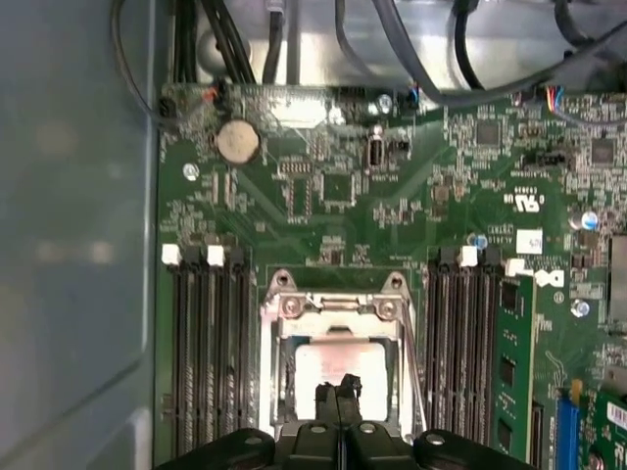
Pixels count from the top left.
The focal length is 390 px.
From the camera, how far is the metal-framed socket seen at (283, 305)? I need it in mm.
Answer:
Approximately 187 mm.
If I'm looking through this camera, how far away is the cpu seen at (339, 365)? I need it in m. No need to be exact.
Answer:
Approximately 0.18 m.
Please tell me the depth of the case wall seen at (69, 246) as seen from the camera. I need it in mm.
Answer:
Approximately 128 mm.
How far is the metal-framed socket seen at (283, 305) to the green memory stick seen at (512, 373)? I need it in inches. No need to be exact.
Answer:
Approximately 4 in.
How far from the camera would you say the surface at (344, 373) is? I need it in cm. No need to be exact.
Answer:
Approximately 18 cm.
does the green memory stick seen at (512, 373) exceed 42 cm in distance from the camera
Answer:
No.
